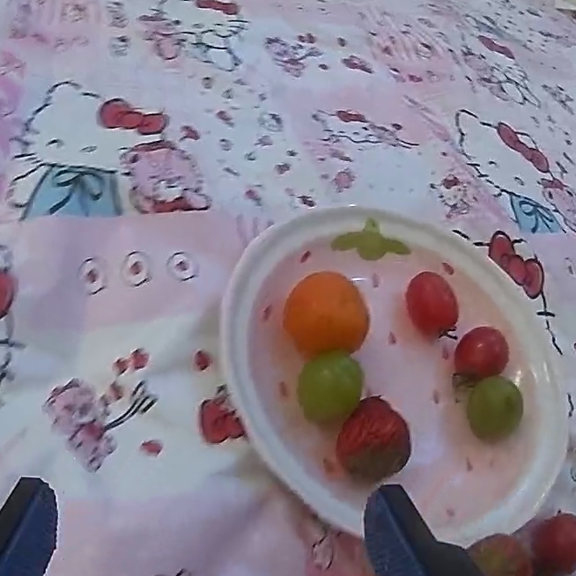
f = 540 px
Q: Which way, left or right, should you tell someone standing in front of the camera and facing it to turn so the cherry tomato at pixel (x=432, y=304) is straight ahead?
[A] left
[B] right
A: A
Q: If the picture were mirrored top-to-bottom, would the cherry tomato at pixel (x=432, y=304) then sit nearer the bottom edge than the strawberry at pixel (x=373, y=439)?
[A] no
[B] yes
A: B
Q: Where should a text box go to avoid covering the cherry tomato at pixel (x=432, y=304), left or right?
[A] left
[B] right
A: A
